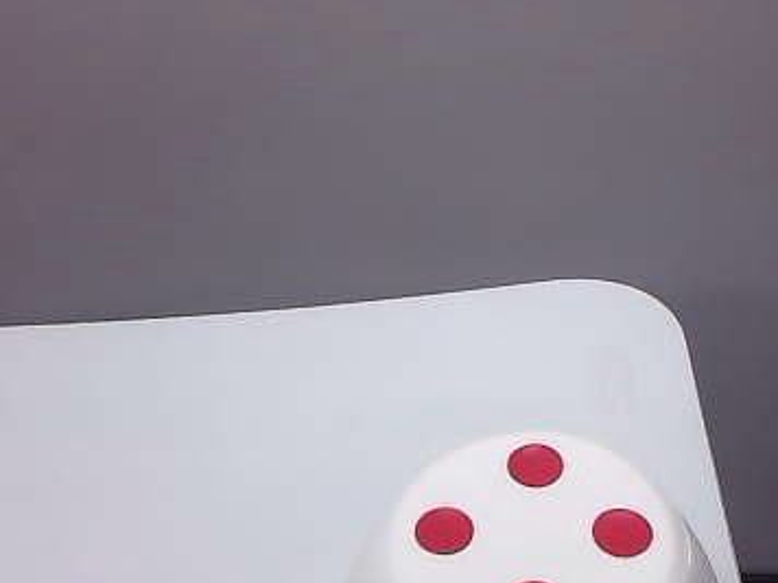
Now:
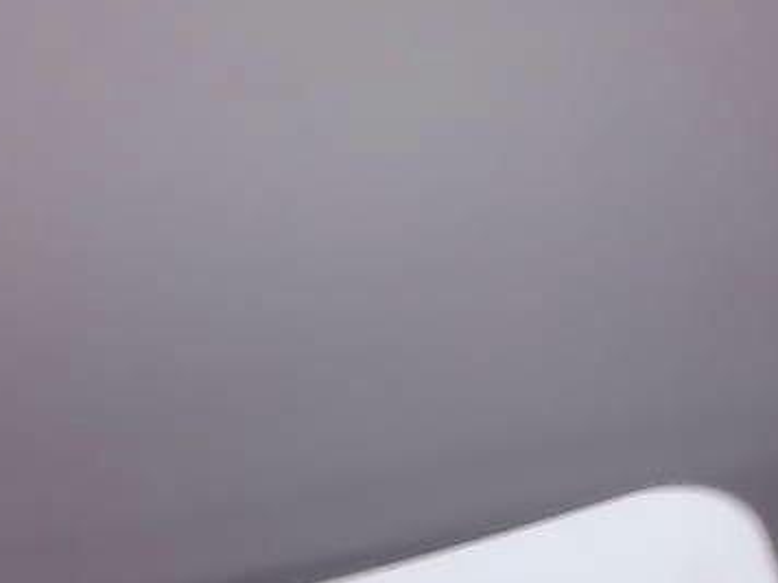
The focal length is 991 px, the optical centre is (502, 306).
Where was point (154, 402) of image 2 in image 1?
[62, 107]
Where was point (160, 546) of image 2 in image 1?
[52, 264]
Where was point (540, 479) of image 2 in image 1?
[460, 267]
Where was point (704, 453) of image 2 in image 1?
[628, 271]
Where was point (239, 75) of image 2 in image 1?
out of view
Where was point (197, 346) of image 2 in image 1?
[118, 53]
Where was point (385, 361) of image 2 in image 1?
[321, 112]
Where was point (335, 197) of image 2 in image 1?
out of view
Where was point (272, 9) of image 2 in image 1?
out of view
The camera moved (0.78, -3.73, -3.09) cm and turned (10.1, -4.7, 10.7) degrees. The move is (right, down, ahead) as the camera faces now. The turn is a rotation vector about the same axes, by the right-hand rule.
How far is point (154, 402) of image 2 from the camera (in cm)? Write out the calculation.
In image 1: (62, 107)
Lens distortion: small
Without the rotation = (62, 107) rotated by (-10.1, 4.7, -10.7) degrees = (149, 360)
Disparity in y = 360 - 402 = -42 px
Pixels from centre = 360 - 306 = 54 px
Depth = (focal length × move down - pixels from centre × move ahead) / disparity = (991 × (-3.73) - 54 × (-3.09)) / (-42) = (-3696.43 - (-166.86)) / (-42) = -3529.57 / (-42) = 84.0 cm
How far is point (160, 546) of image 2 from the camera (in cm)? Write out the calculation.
In image 1: (52, 264)
Lens distortion: small
Without the rotation = (52, 264) rotated by (-10.1, 4.7, -10.7) degrees = (157, 513)
Disparity in y = 513 - 546 = -33 px
Pixels from centre = 513 - 306 = 207 px
Depth = (focal length × move down - pixels from centre × move ahead) / disparity = (991 × (-3.73) - 207 × (-3.09)) / (-33) = (-3696.43 - (-639.63)) / (-33) = -3056.8 / (-33) = 92.6 cm
